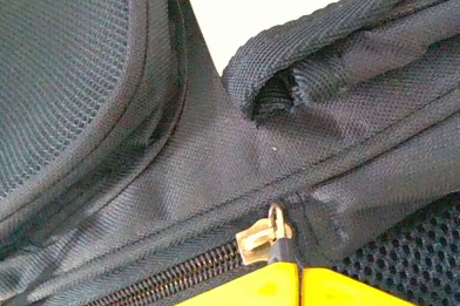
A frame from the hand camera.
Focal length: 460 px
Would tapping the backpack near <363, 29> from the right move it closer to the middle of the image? yes
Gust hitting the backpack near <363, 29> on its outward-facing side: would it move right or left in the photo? left
